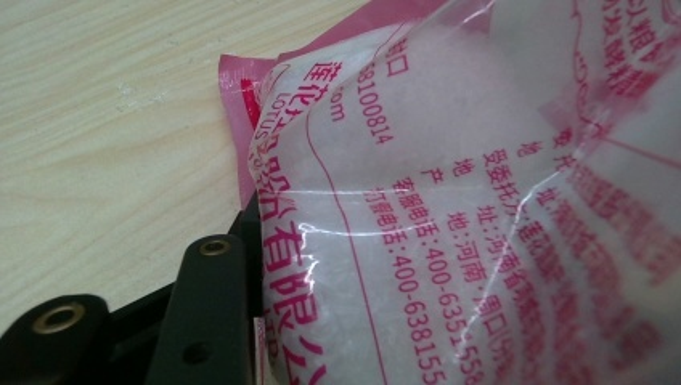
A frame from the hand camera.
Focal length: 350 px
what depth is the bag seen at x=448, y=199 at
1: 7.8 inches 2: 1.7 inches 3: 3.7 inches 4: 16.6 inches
3
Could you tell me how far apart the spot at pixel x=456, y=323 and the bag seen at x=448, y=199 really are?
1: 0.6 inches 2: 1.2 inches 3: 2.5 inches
2
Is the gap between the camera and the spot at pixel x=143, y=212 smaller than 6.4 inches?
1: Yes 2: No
1
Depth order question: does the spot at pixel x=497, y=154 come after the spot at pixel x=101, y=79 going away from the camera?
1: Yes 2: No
2
